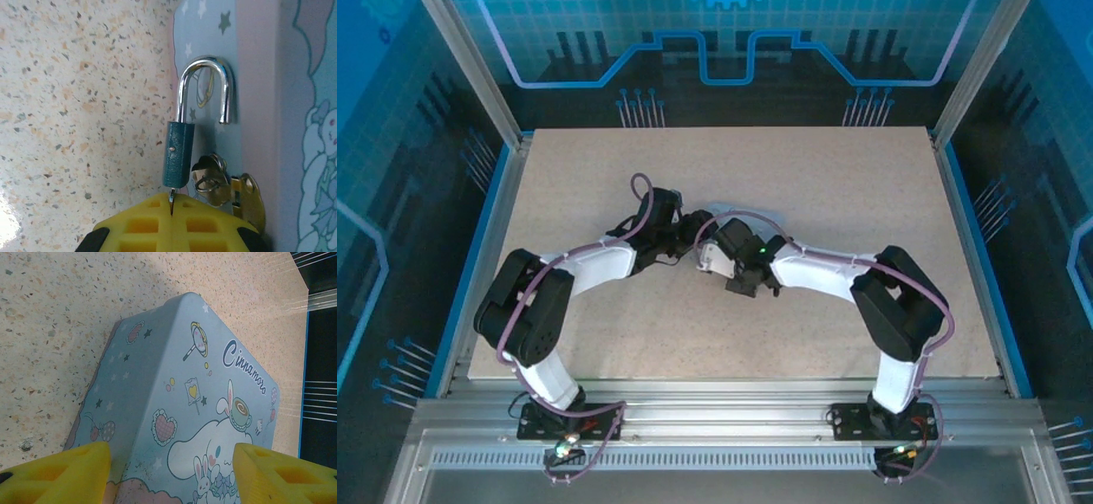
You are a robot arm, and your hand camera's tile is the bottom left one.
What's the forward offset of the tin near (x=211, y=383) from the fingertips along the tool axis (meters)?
0.046 meters
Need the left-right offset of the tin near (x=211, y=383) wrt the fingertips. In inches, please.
right by 1.0 inches
